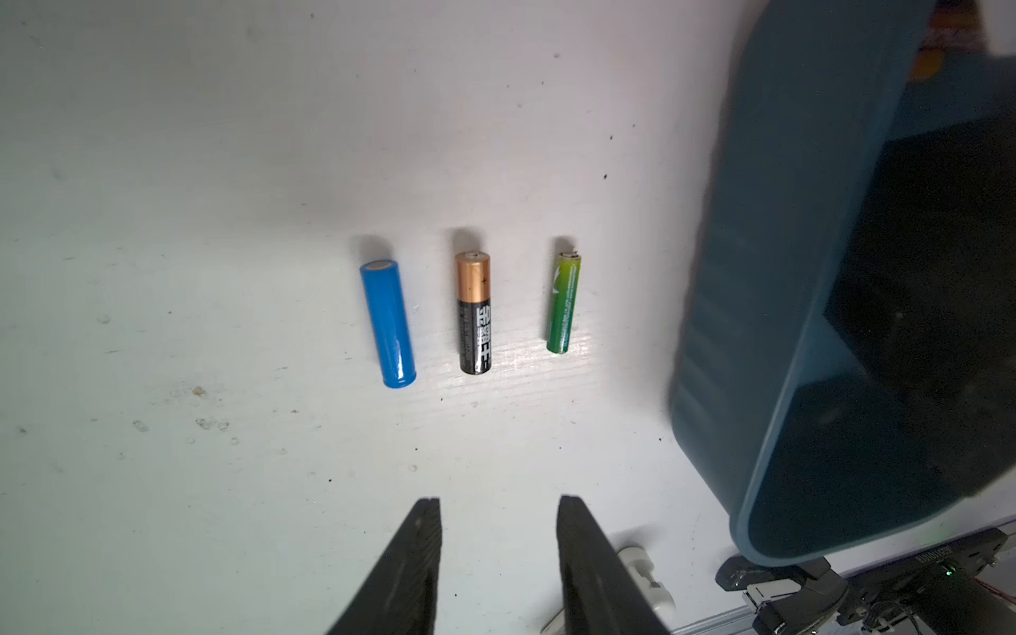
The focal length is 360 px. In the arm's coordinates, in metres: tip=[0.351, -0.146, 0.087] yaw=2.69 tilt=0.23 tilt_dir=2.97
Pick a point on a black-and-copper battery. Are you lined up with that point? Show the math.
Black-and-copper battery: at (471, 261)
Spot straight below the gripper: (472, 378)
Error right in the image ≈ 0.001 m
Error up in the image ≈ 0.047 m
Image right, in the arm's axes = (cos(yaw), sin(yaw)) = (cos(2.69), sin(2.69)) = (-0.900, 0.436)
Image up, in the arm's axes = (-sin(yaw), cos(yaw)) = (-0.436, -0.900)
Move = error right × image right + error up × image up = 0.001 × (-0.900, 0.436) + 0.047 × (-0.436, -0.900) = (-0.021, -0.042) m
Target = tip + move = (0.351, -0.146) + (-0.021, -0.042) = (0.330, -0.188) m
Distance to move = √((-0.021)² + (-0.042)²) = 0.047 m
Lined up (within 0.02 m)? 0.047 ≥ 0.02, so no
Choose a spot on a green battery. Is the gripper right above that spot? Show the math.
Green battery: at (569, 261)
Spot straight below the gripper: (472, 378)
Error right in the image ≈ 0.042 m
Error up in the image ≈ 0.045 m
Image right, in the arm's axes = (cos(yaw), sin(yaw)) = (cos(2.69), sin(2.69)) = (-0.900, 0.436)
Image up, in the arm's axes = (-sin(yaw), cos(yaw)) = (-0.436, -0.900)
Move = error right × image right + error up × image up = 0.042 × (-0.900, 0.436) + 0.045 × (-0.436, -0.900) = (-0.057, -0.022) m
Target = tip + move = (0.351, -0.146) + (-0.057, -0.022) = (0.294, -0.168) m
Distance to move = √((-0.057)² + (-0.022)²) = 0.061 m
Lined up (within 0.02 m)? 0.061 ≥ 0.02, so no
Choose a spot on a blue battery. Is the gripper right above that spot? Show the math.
Blue battery: at (382, 285)
Spot straight below the gripper: (472, 378)
Error right in the image ≈ -0.031 m
Error up in the image ≈ 0.042 m
Image right, in the arm's axes = (cos(yaw), sin(yaw)) = (cos(2.69), sin(2.69)) = (-0.900, 0.436)
Image up, in the arm's axes = (-sin(yaw), cos(yaw)) = (-0.436, -0.900)
Move = error right × image right + error up × image up = -0.031 × (-0.900, 0.436) + 0.042 × (-0.436, -0.900) = (0.010, -0.051) m
Target = tip + move = (0.351, -0.146) + (0.010, -0.051) = (0.361, -0.197) m
Distance to move = √(0.010² + (-0.051)²) = 0.052 m
Lined up (within 0.02 m)? 0.052 ≥ 0.02, so no
